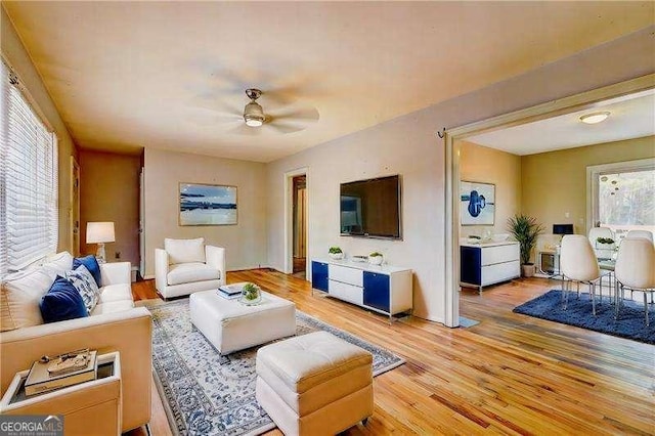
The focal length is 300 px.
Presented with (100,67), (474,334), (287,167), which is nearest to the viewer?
(100,67)

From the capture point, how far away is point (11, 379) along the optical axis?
137 centimetres

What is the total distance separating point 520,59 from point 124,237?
7103 mm

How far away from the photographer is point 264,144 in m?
5.32

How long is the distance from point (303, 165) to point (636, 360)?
16.0ft

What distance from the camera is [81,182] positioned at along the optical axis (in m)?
5.82

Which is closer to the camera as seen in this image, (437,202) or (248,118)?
(248,118)

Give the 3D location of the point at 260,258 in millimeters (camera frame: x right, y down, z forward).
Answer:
(-1551, 935, 7004)

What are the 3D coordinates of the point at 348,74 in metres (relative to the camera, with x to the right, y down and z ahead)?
(0.19, -1.29, 2.71)

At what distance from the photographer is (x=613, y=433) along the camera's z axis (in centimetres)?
167

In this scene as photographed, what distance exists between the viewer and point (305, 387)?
1.50 meters

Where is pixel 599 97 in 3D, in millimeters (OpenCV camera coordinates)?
(2027, -897, 2258)

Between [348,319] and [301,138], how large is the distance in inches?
114

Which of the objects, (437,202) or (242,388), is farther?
(437,202)

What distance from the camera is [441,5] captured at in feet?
5.95

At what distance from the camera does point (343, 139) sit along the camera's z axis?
4766 mm

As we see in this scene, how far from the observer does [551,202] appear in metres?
6.10

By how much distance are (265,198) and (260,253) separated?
4.22 ft

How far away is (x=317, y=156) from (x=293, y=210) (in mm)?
1659

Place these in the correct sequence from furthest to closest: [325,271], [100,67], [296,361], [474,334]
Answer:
1. [325,271]
2. [474,334]
3. [100,67]
4. [296,361]

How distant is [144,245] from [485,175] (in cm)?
655

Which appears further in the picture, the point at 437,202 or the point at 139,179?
the point at 139,179

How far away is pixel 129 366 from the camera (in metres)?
1.65
